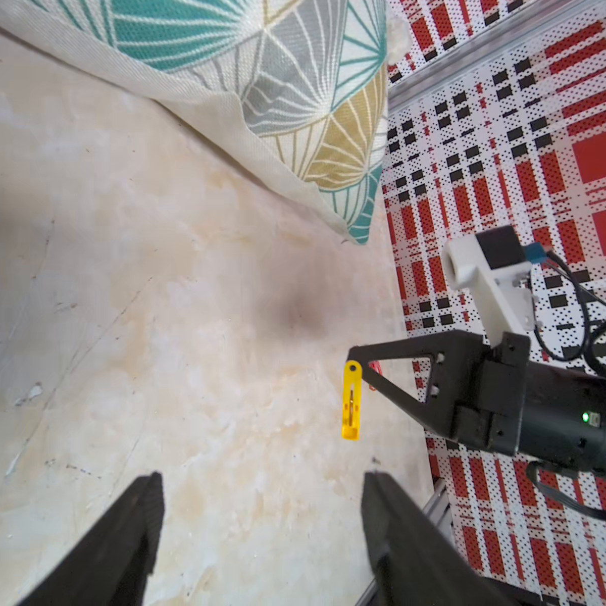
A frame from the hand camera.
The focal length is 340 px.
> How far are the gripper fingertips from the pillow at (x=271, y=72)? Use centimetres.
19.0
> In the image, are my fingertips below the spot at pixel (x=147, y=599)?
no
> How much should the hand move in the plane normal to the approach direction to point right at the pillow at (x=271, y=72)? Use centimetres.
0.6 right, 10.8 up
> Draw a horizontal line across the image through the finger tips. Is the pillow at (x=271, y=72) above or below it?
above
